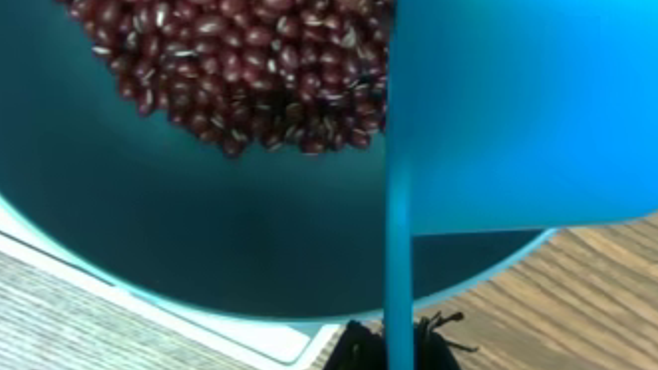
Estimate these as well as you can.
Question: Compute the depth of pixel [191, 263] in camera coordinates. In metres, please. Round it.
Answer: Approx. 0.16 metres.

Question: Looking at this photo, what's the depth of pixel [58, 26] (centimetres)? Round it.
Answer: Approx. 17 centimetres.

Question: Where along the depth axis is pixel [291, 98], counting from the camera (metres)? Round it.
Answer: Approx. 0.19 metres.

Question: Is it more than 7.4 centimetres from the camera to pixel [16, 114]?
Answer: Yes.

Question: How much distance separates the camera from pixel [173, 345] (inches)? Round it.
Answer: Approx. 11 inches.

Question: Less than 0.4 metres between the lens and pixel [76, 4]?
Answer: Yes.

